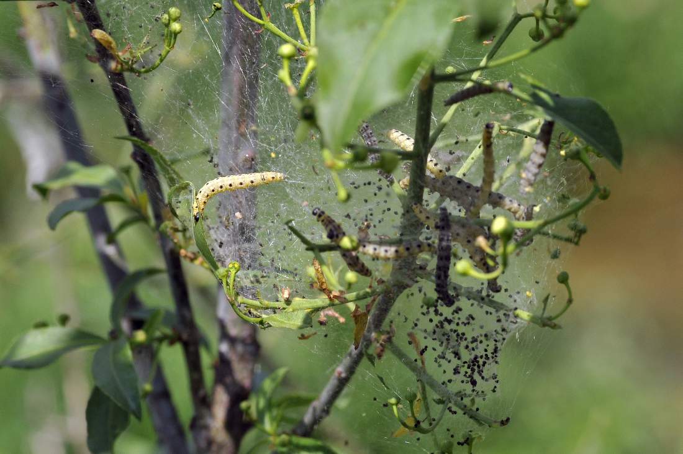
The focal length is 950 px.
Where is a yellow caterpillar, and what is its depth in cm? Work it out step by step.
Location: (231, 186)
Endpoints: (192, 204), (279, 172)
Span in the image = √((279 - 192)² + (204 - 172)²) = 93 px
Real span ≈ 1.9 cm
Distance from the camera = focal length · real span / span in the image = 950 · 1.9 / 93 = 19.4 cm
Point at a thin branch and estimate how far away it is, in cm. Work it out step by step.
Location: (98, 220)
Endpoints: (27, 8), (177, 452)
Span in the image = √((177 - 27)² + (452 - 8)²) = 469 px
Real span ≈ 12.7 cm
Distance from the camera = focal length · real span / span in the image = 950 · 12.7 / 469 = 25.7 cm
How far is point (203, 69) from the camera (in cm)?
22.0
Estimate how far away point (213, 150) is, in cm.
22.5
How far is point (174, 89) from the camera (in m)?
0.225
